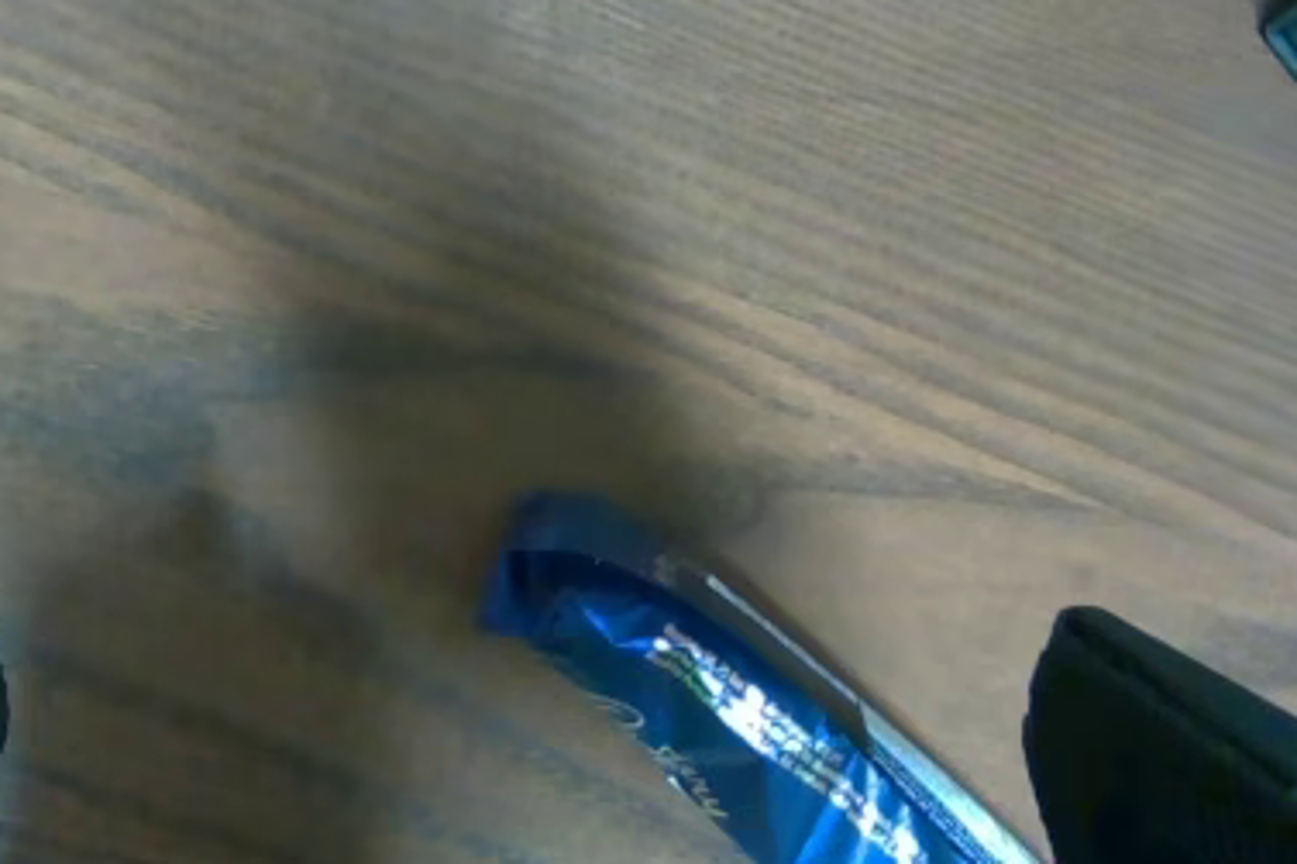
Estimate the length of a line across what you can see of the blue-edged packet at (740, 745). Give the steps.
Real size: about 3.2 cm
Endpoints: (694, 799), (813, 661)
Size in pixels = sqrt((813 - 694)^2 + (799 - 661)^2) = 182 px
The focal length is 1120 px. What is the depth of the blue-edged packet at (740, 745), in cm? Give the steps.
Depth = focal length * real size / size in pixels = 1120 * 3.2 / 182 = 19.7 cm
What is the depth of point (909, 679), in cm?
20.7
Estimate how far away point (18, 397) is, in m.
0.189
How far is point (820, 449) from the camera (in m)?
0.220
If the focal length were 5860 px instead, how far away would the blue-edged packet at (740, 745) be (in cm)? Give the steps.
Depth = focal length * real size / size in pixels = 5860 * 3.2 / 182 = 103.0 cm
